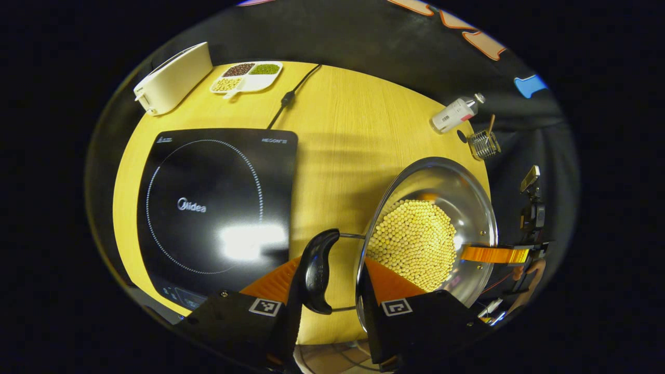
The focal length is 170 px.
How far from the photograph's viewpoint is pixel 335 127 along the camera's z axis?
0.957ft

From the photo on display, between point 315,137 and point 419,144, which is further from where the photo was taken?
point 419,144

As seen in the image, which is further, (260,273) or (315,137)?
(315,137)

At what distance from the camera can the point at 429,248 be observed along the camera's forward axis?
7.70 inches

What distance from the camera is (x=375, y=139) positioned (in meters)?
0.31

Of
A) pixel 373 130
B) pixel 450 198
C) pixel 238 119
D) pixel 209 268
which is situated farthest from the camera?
pixel 373 130

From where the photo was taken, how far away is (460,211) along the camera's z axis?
0.20m

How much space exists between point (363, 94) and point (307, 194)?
30.5 cm

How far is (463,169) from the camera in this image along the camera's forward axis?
16.9 centimetres

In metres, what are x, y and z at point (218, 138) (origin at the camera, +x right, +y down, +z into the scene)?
(-0.162, -0.083, 0.183)

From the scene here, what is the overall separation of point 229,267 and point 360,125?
0.35 meters

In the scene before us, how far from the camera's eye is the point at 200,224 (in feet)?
0.51

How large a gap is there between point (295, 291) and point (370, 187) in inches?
8.69

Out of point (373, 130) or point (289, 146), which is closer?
point (289, 146)

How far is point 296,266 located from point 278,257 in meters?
0.07

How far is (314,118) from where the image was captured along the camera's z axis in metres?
0.29

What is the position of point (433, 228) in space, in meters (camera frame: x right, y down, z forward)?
(0.146, 0.064, 0.205)

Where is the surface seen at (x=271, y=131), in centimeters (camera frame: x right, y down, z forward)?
(-8.6, -9.2, 20.7)

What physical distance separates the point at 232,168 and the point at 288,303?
18.3 cm

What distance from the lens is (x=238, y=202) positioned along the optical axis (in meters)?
0.17

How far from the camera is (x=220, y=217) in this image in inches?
6.48

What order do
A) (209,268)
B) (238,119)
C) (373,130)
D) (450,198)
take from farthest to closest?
(373,130) > (238,119) > (450,198) > (209,268)

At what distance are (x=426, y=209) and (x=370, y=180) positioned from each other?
10.9 centimetres
